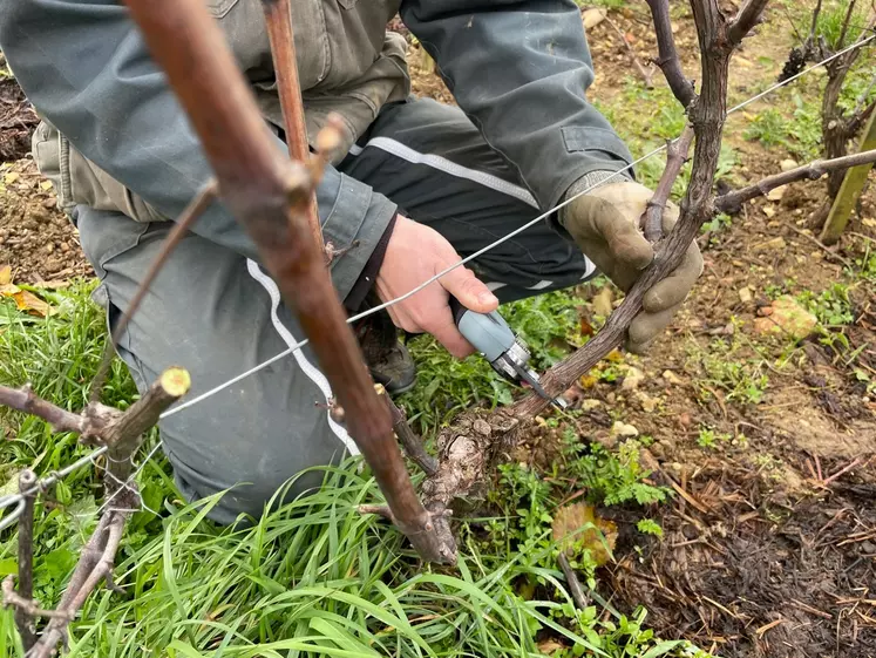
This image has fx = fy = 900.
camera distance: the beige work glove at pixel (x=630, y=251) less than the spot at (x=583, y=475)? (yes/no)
Yes

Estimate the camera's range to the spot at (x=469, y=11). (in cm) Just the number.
90.2

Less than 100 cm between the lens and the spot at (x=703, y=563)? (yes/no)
Yes

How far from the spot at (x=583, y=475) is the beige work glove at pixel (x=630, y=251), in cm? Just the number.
24.1

